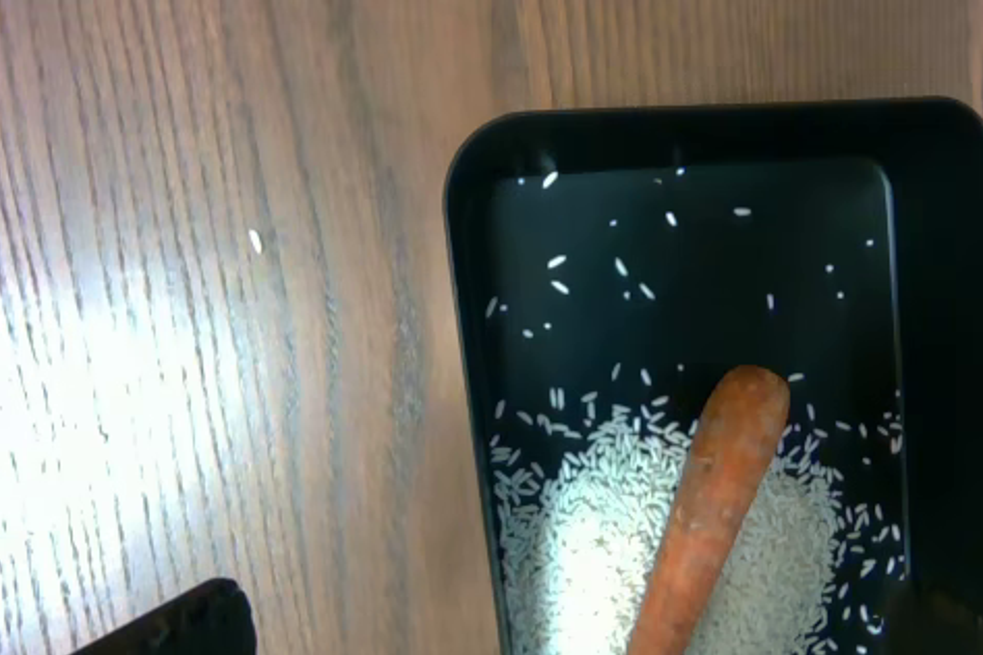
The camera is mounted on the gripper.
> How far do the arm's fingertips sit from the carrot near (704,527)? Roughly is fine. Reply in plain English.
The carrot near (704,527) sits 14 cm from the gripper's fingertips.
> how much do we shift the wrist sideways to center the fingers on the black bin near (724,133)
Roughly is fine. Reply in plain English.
Taken left-right from the claw, the black bin near (724,133) is located 5 cm right.
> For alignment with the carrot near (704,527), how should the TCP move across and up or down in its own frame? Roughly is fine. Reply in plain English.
To line the gripper up with the carrot near (704,527) in its own frame, it should move 5 cm right and 7 cm down.
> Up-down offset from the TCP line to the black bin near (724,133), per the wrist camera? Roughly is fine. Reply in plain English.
The TCP, moving up or down in the tool frame to center on the black bin near (724,133), needs to go 5 cm up.
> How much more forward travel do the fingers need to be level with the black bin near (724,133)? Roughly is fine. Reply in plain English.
The approach-axis offset between the TCP and the black bin near (724,133) is 16 cm.
